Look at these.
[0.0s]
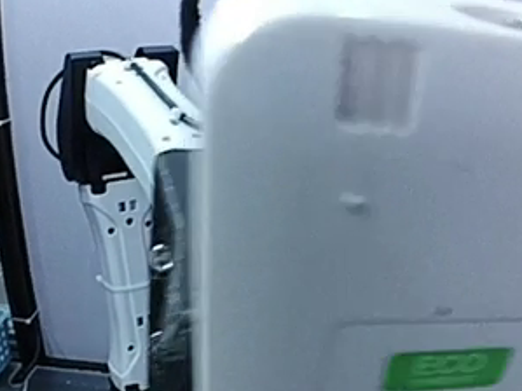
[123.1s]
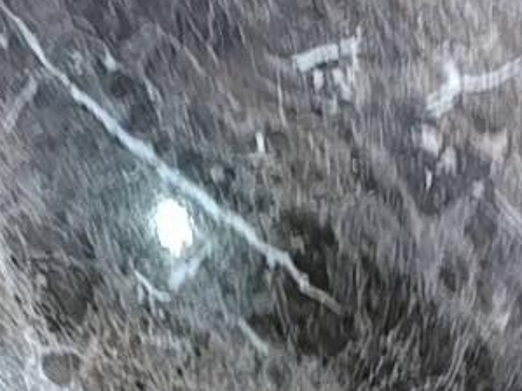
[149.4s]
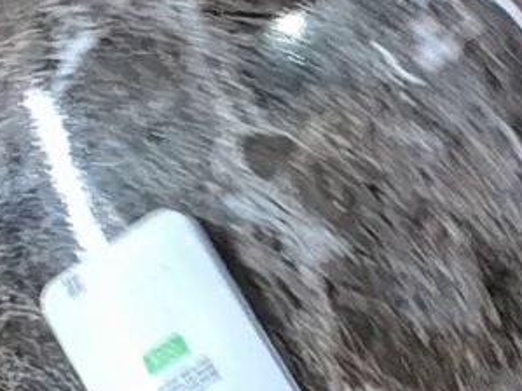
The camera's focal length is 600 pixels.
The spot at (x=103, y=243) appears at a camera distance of 192 mm.
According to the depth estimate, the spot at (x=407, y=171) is 185 mm from the camera.
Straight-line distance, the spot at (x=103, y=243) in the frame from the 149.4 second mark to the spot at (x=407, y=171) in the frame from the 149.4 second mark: 101 mm.
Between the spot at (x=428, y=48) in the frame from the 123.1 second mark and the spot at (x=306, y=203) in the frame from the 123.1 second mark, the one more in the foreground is the spot at (x=306, y=203) in the frame from the 123.1 second mark.
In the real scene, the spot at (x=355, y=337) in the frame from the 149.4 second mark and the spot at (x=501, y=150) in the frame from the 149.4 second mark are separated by 76 mm, point to point.
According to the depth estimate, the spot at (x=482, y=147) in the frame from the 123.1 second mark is 286 mm from the camera.
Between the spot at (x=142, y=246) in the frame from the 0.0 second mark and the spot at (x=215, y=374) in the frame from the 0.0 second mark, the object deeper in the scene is the spot at (x=142, y=246) in the frame from the 0.0 second mark.
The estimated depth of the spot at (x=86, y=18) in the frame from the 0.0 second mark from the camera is 669 mm.
